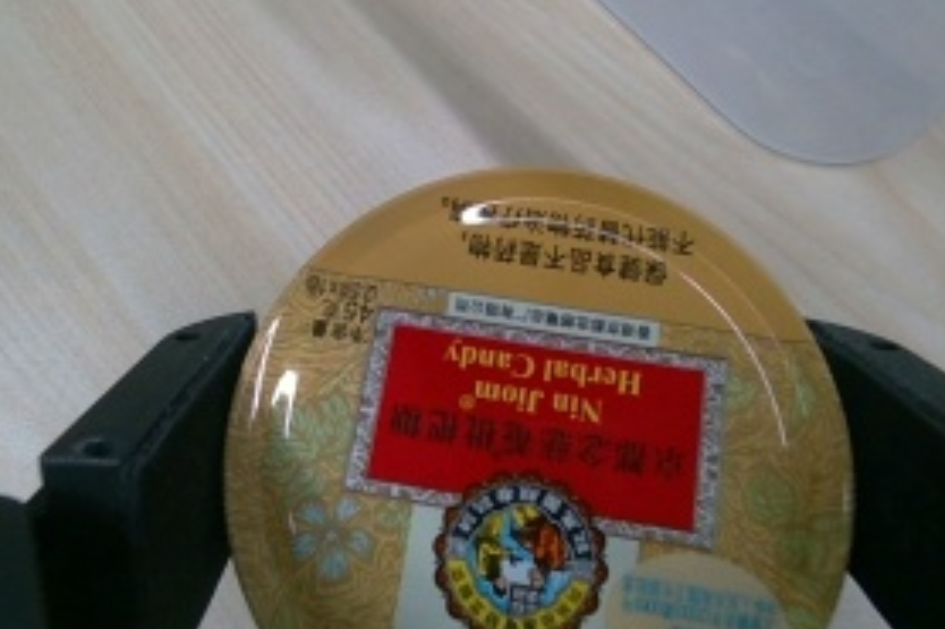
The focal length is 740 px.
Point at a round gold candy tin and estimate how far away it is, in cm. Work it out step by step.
Pixel: (542, 481)
Opposite edges: (229, 438), (844, 438)
Span in the image = 844 − 229 = 615 px
Physical span ≈ 6.3 cm
Distance from the camera = focal length × physical span / span in the image = 740 × 6.3 / 615 = 7.6 cm
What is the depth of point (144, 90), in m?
0.165
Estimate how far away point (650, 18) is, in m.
0.174
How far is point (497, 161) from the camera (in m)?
0.161
